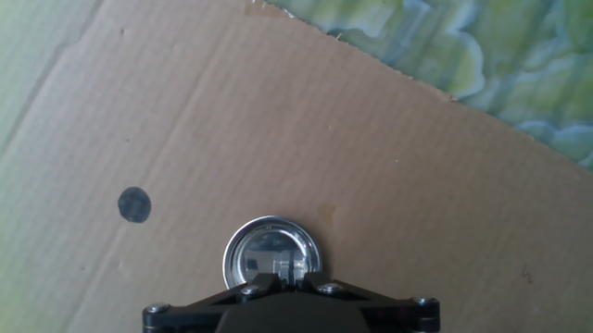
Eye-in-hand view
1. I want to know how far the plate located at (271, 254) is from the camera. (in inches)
approx. 10.4 inches
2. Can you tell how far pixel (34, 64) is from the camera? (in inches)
approx. 10.8 inches
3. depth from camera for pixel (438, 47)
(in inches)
approx. 11.5 inches
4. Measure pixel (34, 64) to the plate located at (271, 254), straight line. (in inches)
approx. 7.8 inches
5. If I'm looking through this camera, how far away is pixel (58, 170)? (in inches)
approx. 10.8 inches
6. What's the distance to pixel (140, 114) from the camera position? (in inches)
approx. 10.9 inches
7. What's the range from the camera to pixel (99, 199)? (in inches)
approx. 10.8 inches
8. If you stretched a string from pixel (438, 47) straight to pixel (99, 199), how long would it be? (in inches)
approx. 9.9 inches
